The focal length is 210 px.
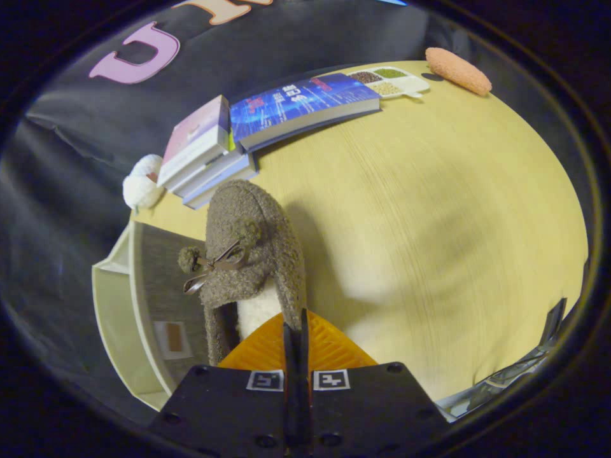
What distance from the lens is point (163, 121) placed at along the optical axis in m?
0.53

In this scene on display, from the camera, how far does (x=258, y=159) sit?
0.37 meters

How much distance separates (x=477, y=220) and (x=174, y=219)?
1.869ft

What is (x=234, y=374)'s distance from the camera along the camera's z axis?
60mm

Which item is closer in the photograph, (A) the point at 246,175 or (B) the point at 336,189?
(B) the point at 336,189

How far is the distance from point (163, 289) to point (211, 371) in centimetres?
13.5

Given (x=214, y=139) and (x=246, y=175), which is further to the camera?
(x=246, y=175)

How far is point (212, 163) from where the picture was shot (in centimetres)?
31.3

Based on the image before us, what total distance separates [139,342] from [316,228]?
363 millimetres

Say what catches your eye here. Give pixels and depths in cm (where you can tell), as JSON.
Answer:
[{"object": "cream storage box", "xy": [118, 319]}, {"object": "brown fuzzy shoe", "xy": [252, 247]}, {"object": "large blue book", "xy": [300, 104], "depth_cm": 31.2}, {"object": "white fluffy ball", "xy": [140, 185], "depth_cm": 40.3}, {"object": "wooden table", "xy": [433, 210], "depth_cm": 23.5}]

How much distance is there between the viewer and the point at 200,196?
36.0 cm

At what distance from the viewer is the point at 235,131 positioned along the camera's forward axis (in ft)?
1.04

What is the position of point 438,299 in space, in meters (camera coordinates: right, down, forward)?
(0.160, 0.095, 0.200)

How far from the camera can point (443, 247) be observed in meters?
0.22

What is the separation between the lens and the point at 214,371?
0.06 meters

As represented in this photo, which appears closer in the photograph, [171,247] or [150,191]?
[171,247]

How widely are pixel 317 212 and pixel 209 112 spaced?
35.3 cm

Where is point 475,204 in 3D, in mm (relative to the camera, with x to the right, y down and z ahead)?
(234, -42, 215)
